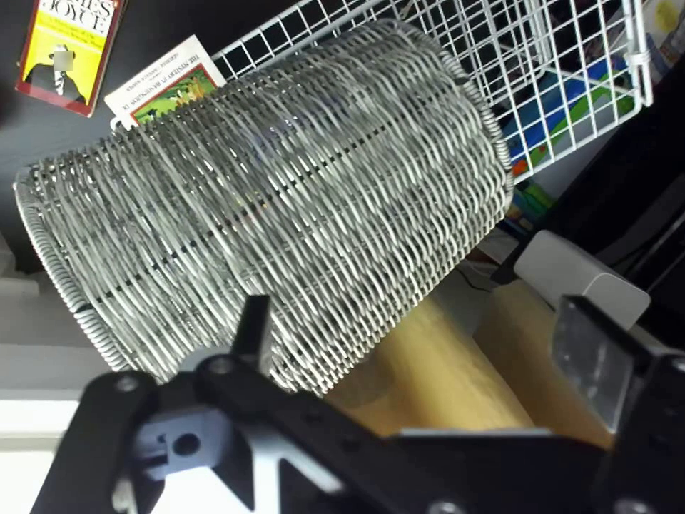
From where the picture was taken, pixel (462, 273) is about 138.8 centimeters away.
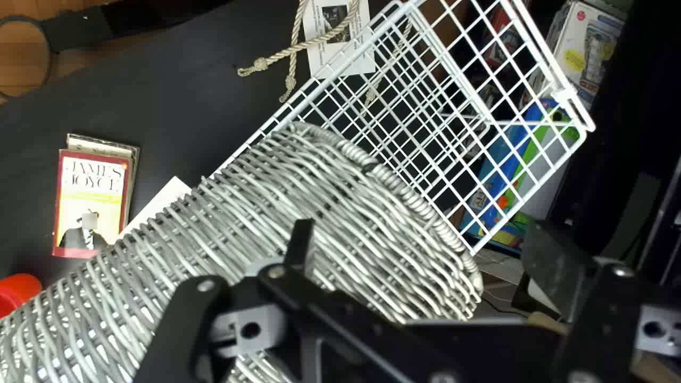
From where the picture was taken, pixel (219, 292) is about 10.5 centimeters away.
